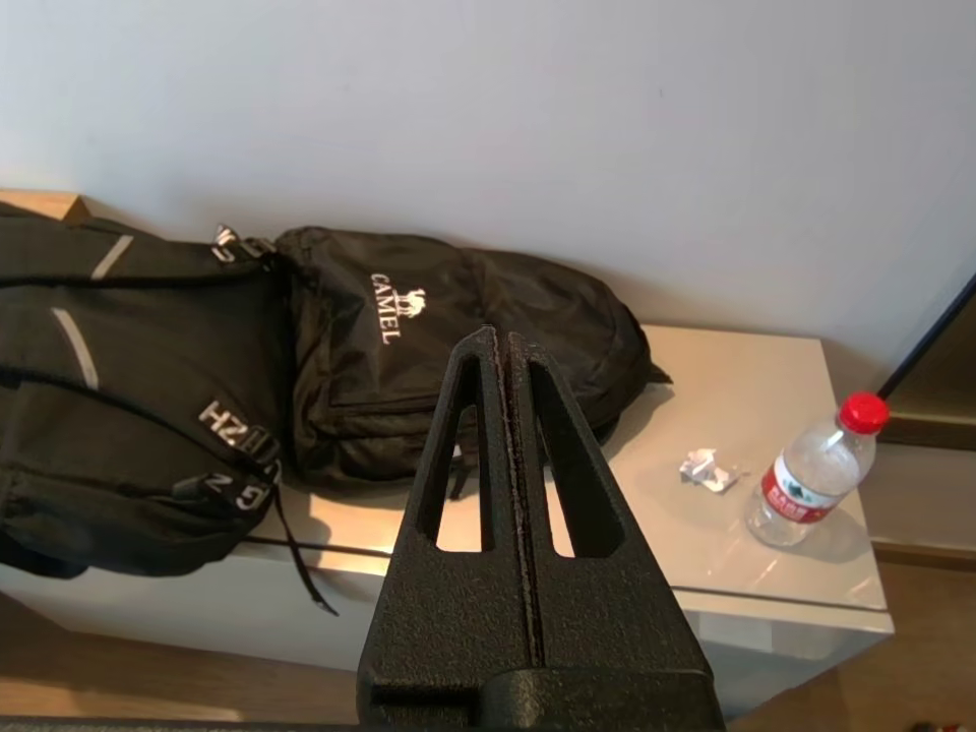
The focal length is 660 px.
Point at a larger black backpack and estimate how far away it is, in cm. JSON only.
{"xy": [46, 359], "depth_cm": 52.9}
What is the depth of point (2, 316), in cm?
54.2
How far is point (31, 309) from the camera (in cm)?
55.1
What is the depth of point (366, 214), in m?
0.764
